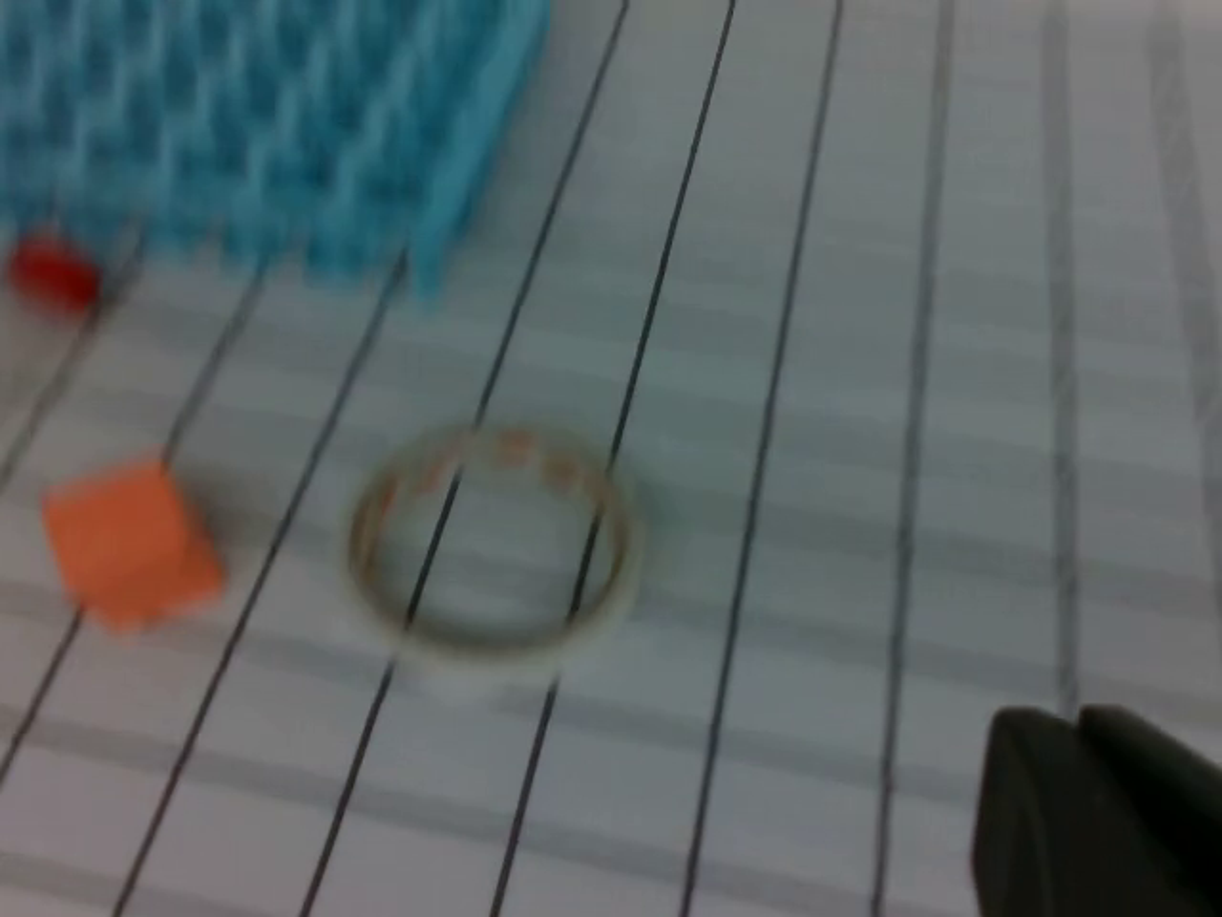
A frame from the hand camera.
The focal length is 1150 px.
<question>If a spotlight sweeping sideways lit the orange cube at 134,549 first and then the tape roll, which way was it moving, right or left?</question>
<answer>right</answer>
<question>Which is less likely to get stuck when fed through a small hole, the tape roll or the orange cube at 134,549?</question>
<answer>the orange cube</answer>
<question>If each had a box made to fit it snugly and you swapped their boxes, which would rattle around loosely, the orange cube at 134,549 or the tape roll?</question>
<answer>the orange cube</answer>
<question>For someone behind the camera facing the same way, is the orange cube at 134,549 on their left-hand side?</question>
<answer>yes</answer>
